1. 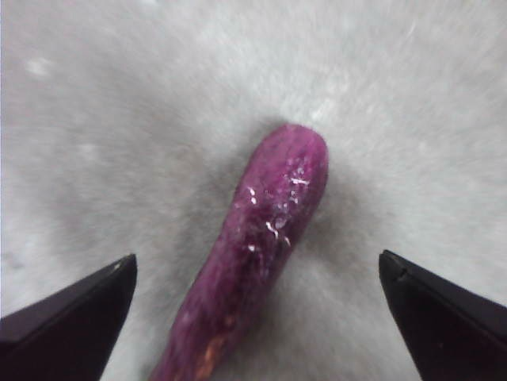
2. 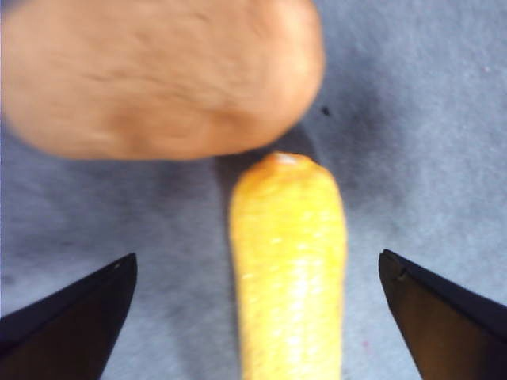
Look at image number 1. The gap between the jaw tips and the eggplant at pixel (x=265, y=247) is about 0.038m.
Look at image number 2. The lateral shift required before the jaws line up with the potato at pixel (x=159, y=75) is 0.025m to the left.
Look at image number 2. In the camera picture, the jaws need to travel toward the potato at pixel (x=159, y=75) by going up.
